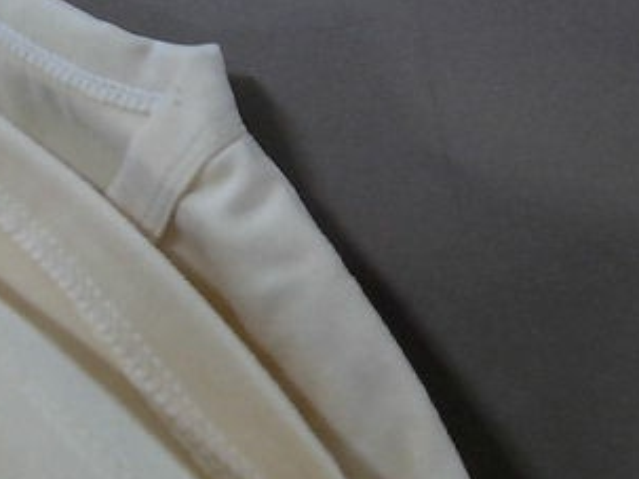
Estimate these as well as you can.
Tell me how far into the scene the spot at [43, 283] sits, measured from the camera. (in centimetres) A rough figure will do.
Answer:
21 cm
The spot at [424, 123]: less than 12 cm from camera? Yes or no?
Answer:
No
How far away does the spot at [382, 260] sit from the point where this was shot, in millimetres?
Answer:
200 mm
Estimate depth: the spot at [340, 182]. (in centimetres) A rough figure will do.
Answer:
20 cm
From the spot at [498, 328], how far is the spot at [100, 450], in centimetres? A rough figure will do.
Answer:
8 cm
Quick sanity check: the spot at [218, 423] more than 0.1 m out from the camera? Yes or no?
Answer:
Yes
